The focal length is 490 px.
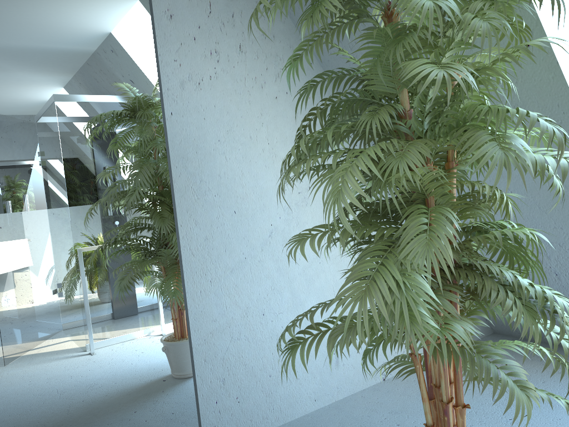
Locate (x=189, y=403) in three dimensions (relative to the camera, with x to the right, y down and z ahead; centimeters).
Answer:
(-42, 85, 219)

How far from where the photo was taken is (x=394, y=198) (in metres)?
1.29

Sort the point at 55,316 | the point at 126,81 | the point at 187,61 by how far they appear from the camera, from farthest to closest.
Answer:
the point at 187,61, the point at 126,81, the point at 55,316

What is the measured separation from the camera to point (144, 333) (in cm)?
208

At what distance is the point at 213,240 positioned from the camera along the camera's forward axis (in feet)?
7.40

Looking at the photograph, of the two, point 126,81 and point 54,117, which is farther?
point 126,81

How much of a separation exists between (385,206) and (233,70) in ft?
3.70

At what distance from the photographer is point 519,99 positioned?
6.71 feet

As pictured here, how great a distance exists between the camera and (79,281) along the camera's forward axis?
1939 millimetres

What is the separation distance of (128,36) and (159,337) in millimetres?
1278

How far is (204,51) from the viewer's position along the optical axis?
2247 mm

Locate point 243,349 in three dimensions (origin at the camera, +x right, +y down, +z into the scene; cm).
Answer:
(-19, 64, 233)

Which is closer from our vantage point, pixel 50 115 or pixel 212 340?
pixel 50 115

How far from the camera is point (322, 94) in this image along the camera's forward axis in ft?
5.73

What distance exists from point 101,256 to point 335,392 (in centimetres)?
144

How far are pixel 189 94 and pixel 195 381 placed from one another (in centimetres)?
128

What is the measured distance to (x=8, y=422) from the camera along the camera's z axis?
1792 millimetres

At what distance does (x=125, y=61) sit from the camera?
206cm

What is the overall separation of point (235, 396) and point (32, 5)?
1847mm

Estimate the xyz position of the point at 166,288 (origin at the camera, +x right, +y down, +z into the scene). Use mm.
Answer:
(-511, 325, 2143)

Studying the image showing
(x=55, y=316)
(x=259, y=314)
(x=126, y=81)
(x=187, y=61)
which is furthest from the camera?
(x=259, y=314)

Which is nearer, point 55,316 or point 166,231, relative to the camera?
point 55,316

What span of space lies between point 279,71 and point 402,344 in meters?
1.53
